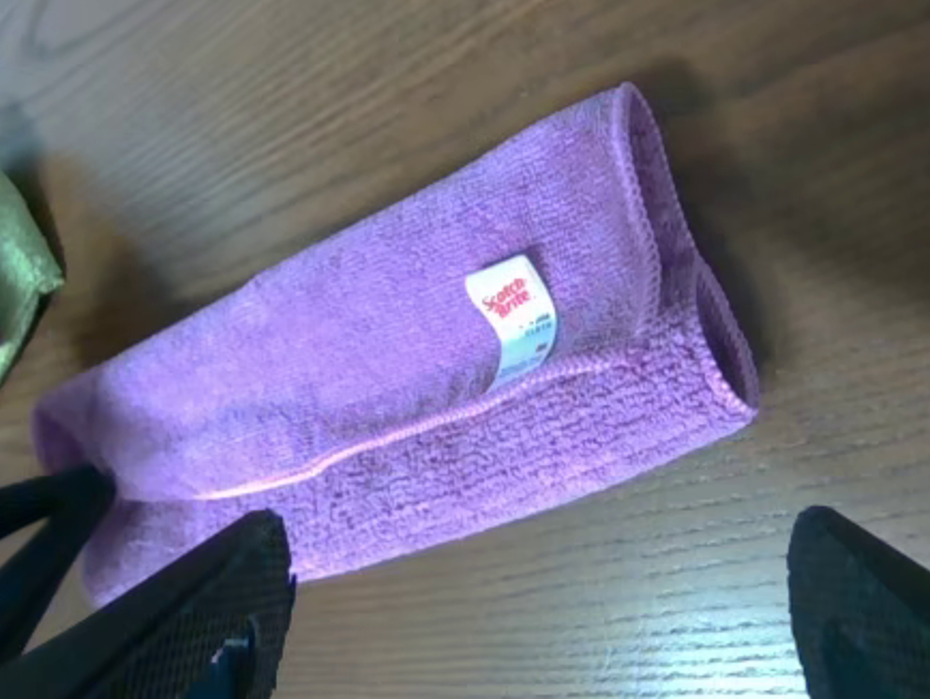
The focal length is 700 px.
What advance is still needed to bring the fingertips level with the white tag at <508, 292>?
10.4 centimeters
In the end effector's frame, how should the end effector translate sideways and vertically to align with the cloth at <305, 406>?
left 7.7 centimeters, down 5.6 centimeters
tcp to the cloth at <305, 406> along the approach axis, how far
12.8 centimeters
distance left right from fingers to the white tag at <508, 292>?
left 0.6 centimeters
